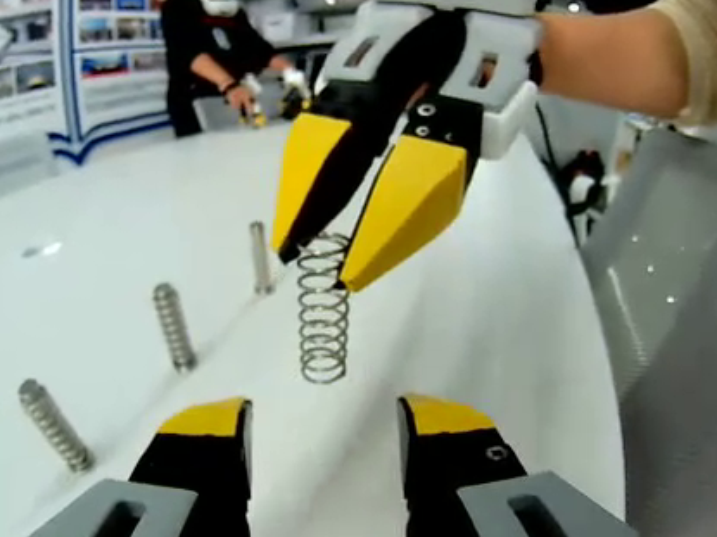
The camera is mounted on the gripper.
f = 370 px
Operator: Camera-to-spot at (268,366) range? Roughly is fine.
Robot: 21 centimeters
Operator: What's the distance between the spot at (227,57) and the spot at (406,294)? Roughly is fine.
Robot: 137 centimeters
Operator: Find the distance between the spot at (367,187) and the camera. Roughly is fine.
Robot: 54 centimeters
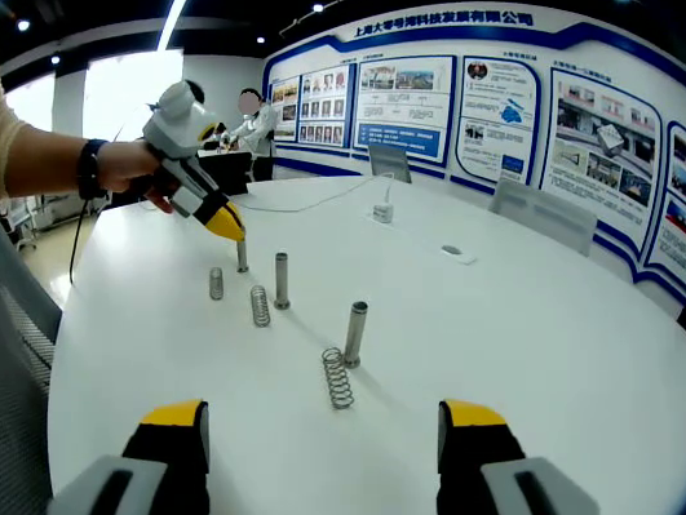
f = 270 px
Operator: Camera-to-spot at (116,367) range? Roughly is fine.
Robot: 16 centimeters
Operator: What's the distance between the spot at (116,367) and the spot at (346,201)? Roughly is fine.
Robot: 64 centimeters
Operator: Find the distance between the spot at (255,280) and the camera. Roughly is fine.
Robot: 31 centimeters
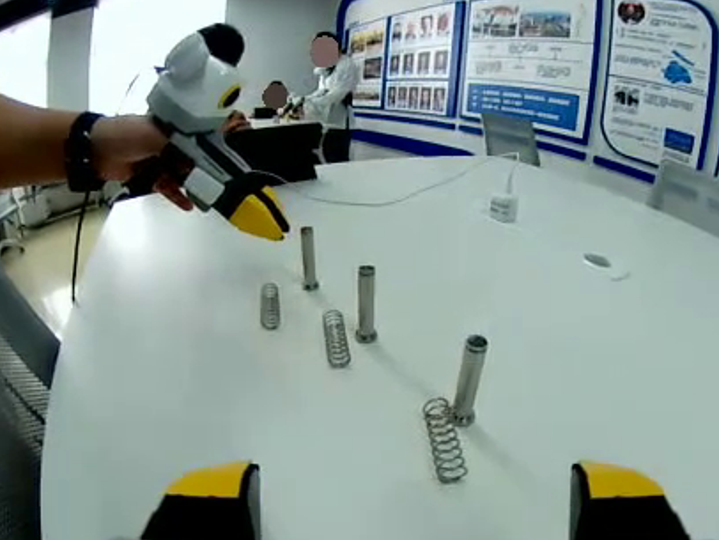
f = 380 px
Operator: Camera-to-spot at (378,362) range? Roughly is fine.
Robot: 25 centimeters
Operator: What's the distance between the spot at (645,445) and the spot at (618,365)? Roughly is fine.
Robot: 8 centimeters
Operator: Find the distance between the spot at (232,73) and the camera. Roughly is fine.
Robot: 28 centimeters
